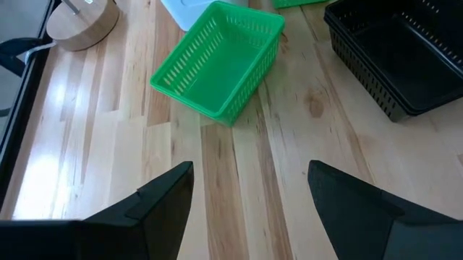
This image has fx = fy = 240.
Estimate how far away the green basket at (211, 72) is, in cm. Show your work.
True size ≈ 11.6 cm
Edges: (188, 32), (260, 80)
Apparent size = √((260 - 188)² + (80 - 32)²) = 87 px
Distance = focal length · true size / apparent size = 240 · 11.6 / 87 = 32.0 cm
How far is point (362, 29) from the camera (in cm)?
31.8
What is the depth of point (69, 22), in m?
0.454
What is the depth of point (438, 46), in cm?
28.2
